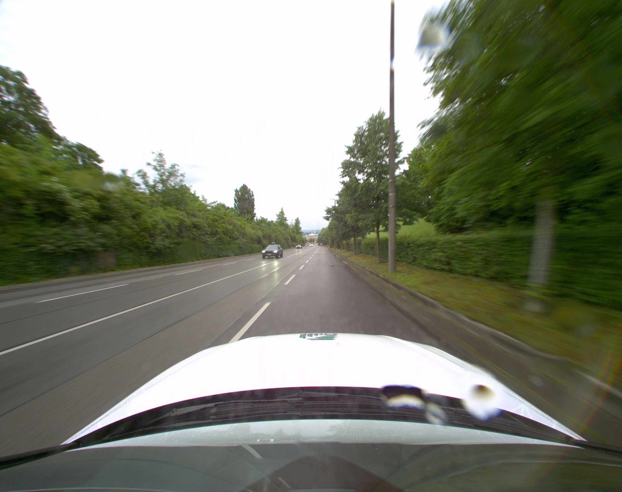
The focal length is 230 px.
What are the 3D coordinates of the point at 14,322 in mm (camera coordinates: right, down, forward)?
(-6380, 1618, 4932)

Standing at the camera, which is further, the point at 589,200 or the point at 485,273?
the point at 589,200

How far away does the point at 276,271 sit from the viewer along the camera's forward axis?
14.2 metres

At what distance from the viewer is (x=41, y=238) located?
10.1 meters

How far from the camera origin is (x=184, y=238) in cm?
2059

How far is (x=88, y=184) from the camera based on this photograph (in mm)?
12507

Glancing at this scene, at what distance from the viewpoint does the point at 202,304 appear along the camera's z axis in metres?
6.25

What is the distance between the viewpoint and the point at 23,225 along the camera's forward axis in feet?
32.0

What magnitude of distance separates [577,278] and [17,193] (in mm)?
17299

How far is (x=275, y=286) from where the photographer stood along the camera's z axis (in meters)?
8.86

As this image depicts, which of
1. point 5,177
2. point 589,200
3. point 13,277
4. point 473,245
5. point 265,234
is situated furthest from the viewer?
point 265,234

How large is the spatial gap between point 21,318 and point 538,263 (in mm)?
10598

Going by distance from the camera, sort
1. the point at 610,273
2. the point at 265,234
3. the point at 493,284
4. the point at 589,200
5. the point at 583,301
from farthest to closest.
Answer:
the point at 265,234 → the point at 589,200 → the point at 493,284 → the point at 583,301 → the point at 610,273

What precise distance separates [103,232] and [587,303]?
60.9 feet

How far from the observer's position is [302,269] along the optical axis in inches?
608

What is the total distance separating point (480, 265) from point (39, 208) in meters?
17.1

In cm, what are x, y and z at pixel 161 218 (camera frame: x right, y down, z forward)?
(-1183, -197, 1790)

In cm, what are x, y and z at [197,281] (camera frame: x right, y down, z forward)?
(-534, 163, 1051)

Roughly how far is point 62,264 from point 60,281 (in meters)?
1.19

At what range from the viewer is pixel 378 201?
13.8 meters

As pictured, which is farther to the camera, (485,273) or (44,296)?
(44,296)

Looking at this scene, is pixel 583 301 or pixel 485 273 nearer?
pixel 583 301

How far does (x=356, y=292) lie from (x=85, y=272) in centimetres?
1345
